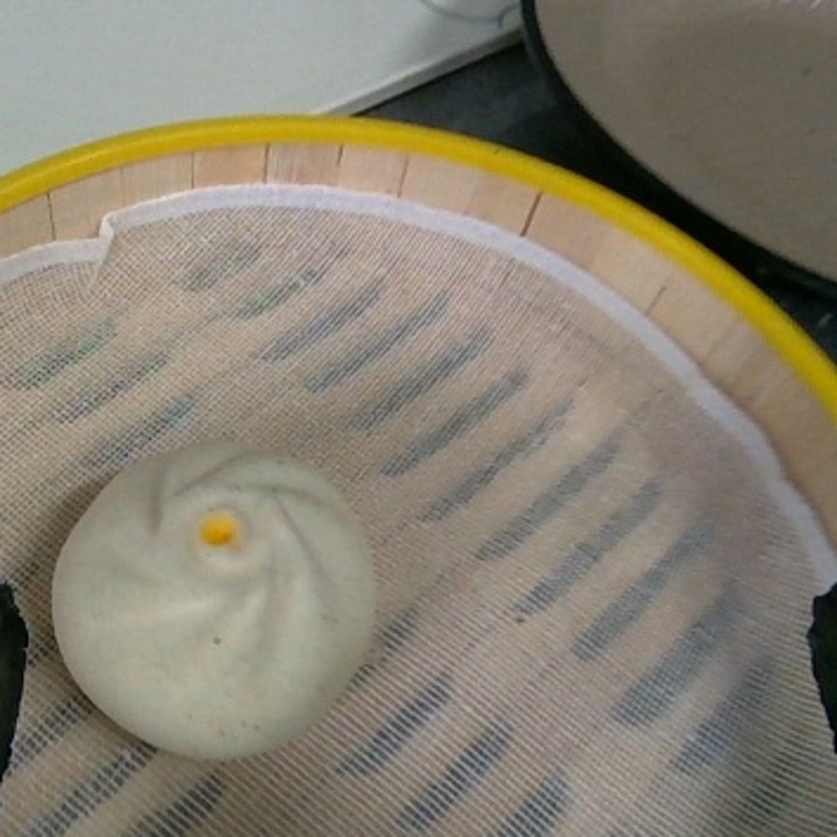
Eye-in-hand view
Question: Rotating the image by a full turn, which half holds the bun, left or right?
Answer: Left.

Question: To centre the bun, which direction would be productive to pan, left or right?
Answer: Left.

